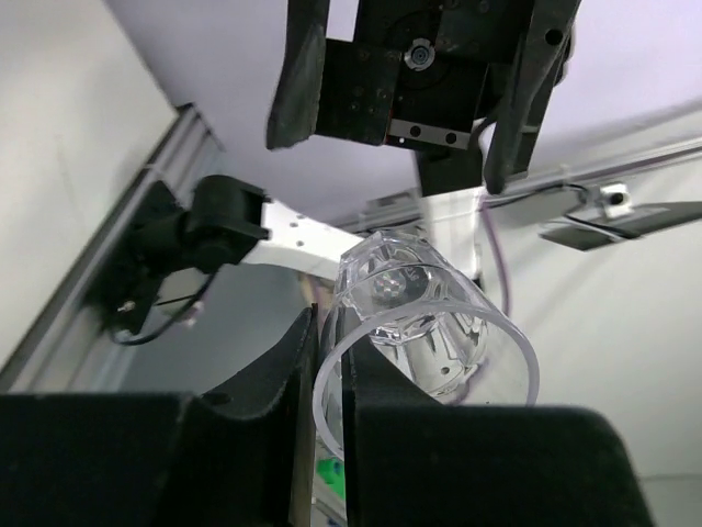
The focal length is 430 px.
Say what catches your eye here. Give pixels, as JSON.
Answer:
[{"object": "glass", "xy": [428, 318]}]

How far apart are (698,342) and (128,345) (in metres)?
1.40

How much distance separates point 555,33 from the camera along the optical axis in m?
0.18

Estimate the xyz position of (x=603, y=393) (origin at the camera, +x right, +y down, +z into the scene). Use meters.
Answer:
(0.824, 0.412, 1.377)

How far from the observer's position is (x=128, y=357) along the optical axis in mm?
434

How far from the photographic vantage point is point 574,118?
27.46 inches

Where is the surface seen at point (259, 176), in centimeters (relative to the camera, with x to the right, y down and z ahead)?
(-16.0, -16.0, 76.4)

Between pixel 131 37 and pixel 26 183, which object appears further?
pixel 131 37

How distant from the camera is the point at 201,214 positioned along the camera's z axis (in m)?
0.42

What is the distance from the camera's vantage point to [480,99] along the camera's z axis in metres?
0.23

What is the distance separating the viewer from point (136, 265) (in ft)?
1.51

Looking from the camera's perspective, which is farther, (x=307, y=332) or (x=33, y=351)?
(x=33, y=351)

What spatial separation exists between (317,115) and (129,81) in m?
0.43

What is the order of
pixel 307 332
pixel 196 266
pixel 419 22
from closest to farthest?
pixel 307 332, pixel 419 22, pixel 196 266

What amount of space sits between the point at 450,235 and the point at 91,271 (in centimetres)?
35.4

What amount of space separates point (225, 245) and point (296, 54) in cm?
26.9

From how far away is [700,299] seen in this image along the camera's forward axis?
3.446 ft

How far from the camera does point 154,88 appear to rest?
58.4cm
